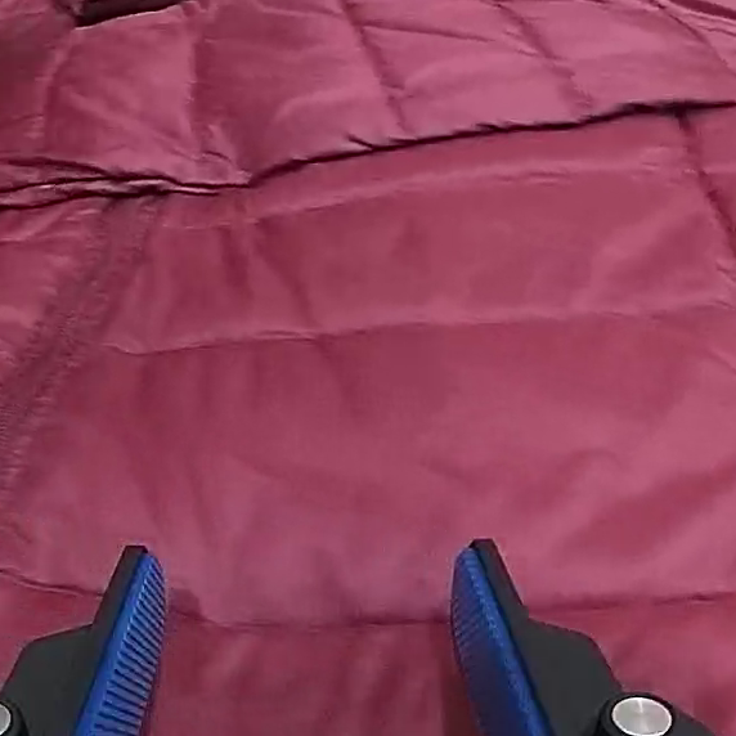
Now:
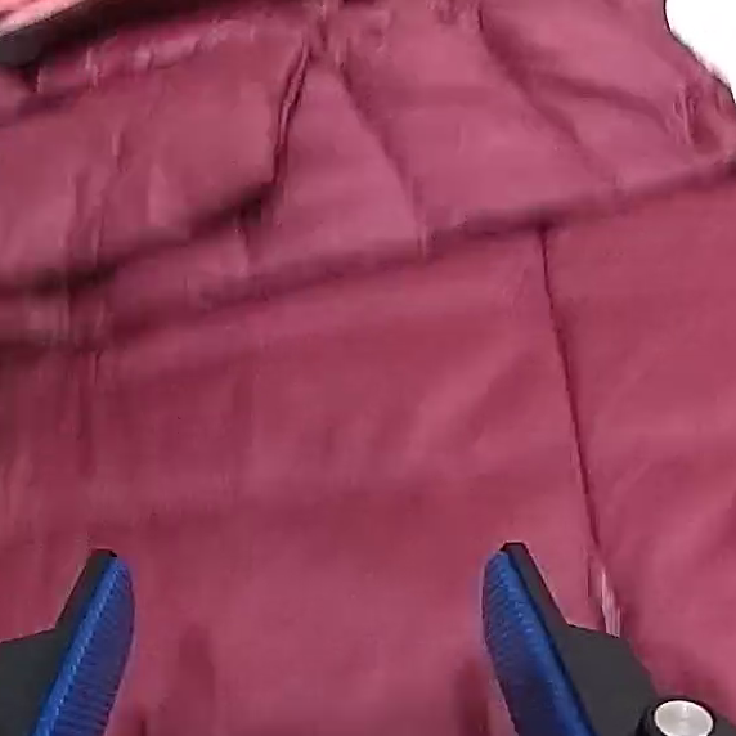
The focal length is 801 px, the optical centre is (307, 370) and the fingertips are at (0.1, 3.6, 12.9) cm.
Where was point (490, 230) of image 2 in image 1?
[636, 113]
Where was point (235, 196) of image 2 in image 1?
[374, 66]
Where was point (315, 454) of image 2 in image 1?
[498, 285]
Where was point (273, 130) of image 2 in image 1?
[407, 13]
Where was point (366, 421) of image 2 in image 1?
[545, 260]
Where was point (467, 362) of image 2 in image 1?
[635, 218]
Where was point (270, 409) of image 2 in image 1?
[447, 244]
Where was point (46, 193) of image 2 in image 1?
[166, 61]
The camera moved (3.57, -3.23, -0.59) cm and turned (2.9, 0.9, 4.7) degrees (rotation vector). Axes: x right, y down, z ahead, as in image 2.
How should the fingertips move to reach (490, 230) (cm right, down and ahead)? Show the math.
Same point in image 1: (636, 113)
Lens distortion: too large to triangulate
Depth by eye ≈ 23.3 cm
Right of the camera ≈ 5.5 cm
Down from the camera ≈ -4.2 cm
From the fingertips = (right, down, depth) - fingertips = (5.5, -4.2, 23.3) - (0.1, 3.6, 12.9) = (5.4, -7.8, 10.4) cm
Between the fingers? no
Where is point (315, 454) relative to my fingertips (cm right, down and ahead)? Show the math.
Same point in image 1: (498, 285)
Lens distortion: small
Corrected for the turn = (498, 285) rotated by (-2.9, -0.9, -4.7) degrees = (478, 311)
Disparity in x = 478 - 315 = 163 px
Pixels from centre = 478 - 307 = 171 px
Depth = (focal length · move right - pixels from centre · move ahead) / disparity = (801 · 3.57 - 171 · (-0.59)) / 163 = (2859.57 - (-100.89)) / 163 = 2960.46 / 163 = 18.2 cm
Right of the camera = (x - centre x) · depth / focal length = (315 - 307) · 18.2 / 801 = 0.2 cm
Down from the camera = (y - centre y) · depth / focal length = (454 - 370) · 18.2 / 801 = 1.9 cm
From the fingertips = (right, down, depth) - fingertips = (0.2, 1.9, 18.2) - (0.1, 3.6, 12.9) = (0.1, -1.7, 5.3) cm
Between the fingers? no
